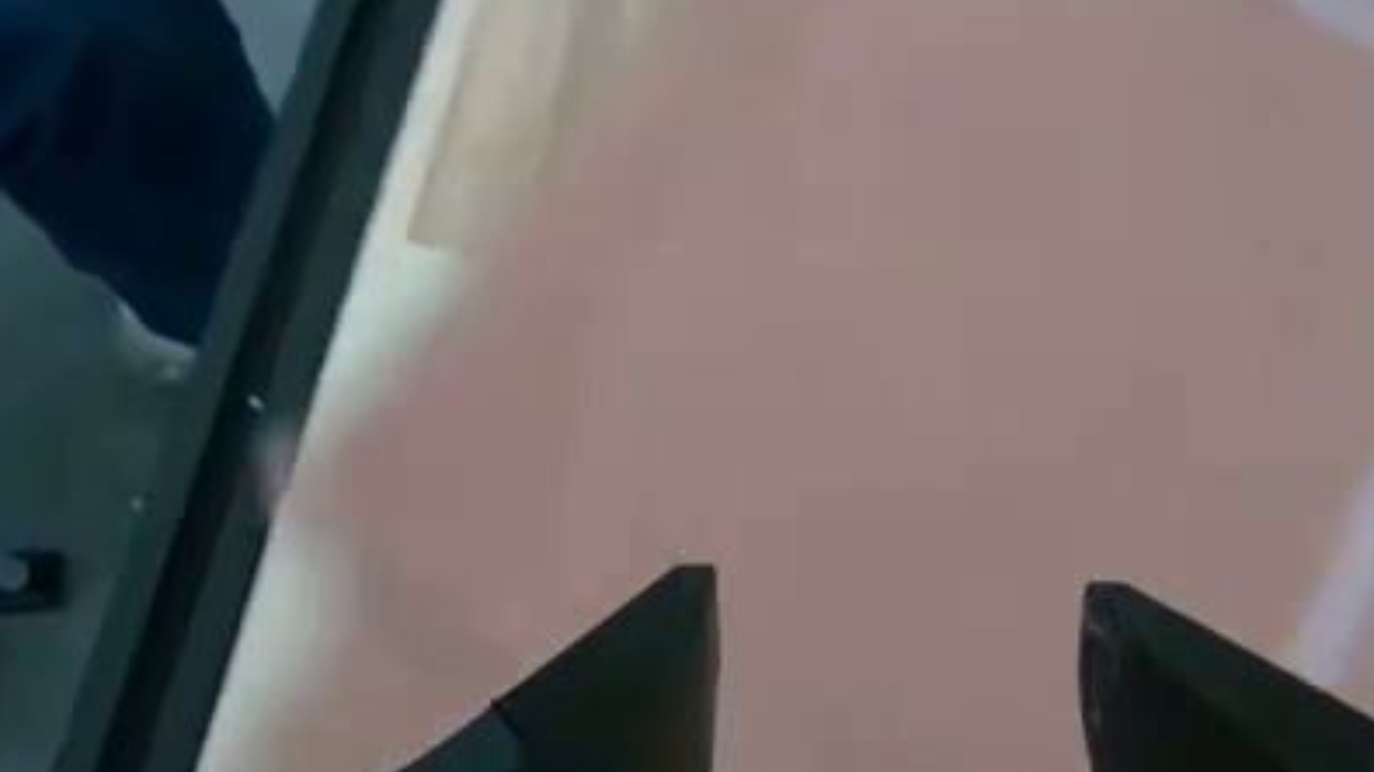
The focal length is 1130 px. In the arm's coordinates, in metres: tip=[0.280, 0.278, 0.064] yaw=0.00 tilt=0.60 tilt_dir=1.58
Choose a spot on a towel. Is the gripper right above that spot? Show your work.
Towel: pixel (1180, 252)
Spot straight below the gripper: (868, 653)
Error right in the picture ≈ 0.054 m
Error up in the picture ≈ 0.068 m
Picture right, in the arm's axes = (cos(yaw), sin(yaw)) = (cos(0.00), sin(0.00)) = (1.000, 0.000)
Picture up, in the arm's axes = (-sin(yaw), cos(yaw)) = (0.000, 1.000)
Move = error right × picture right + error up × picture up = 0.054 × (1.000, 0.000) + 0.068 × (0.000, 1.000) = (0.054, 0.068) m
New position = tip + move = (0.280, 0.278) + (0.054, 0.068) = (0.334, 0.346) m
Distance to move = √(0.054² + 0.068²) = 0.087 m
Lined up (within 0.02 m)? 0.087 ≥ 0.02, so no
